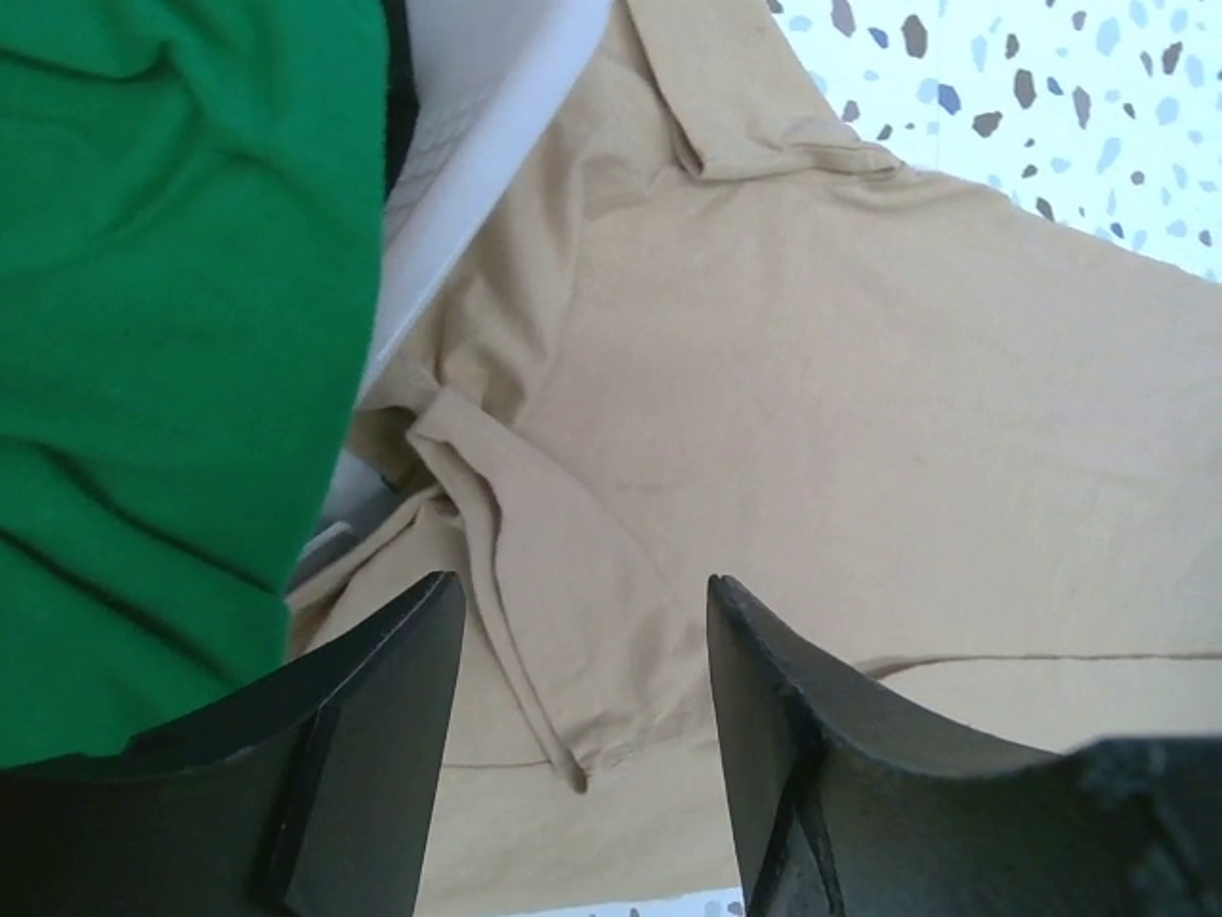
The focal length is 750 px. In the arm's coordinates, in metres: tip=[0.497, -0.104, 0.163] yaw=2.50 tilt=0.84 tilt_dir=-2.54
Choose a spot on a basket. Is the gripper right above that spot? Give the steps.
Basket: pixel (478, 172)
Going straight down, the gripper lands at: (468, 507)
Gap right in the picture ≈ -0.014 m
Gap up in the picture ≈ 0.091 m
Picture right, in the arm's axes = (cos(yaw), sin(yaw)) = (cos(2.50), sin(2.50)) = (-0.801, 0.598)
Picture up, in the arm's axes = (-sin(yaw), cos(yaw)) = (-0.598, -0.801)
Move = gap right × picture right + gap up × picture up = -0.014 × (-0.801, 0.598) + 0.091 × (-0.598, -0.801) = (-0.043, -0.081) m
Goal = tip + move = (0.497, -0.104) + (-0.043, -0.081) = (0.454, -0.185) m
Distance to move = √((-0.043)² + (-0.081)²) = 0.092 m
Lined up (within 0.02 m)? 0.092 ≥ 0.02, so no
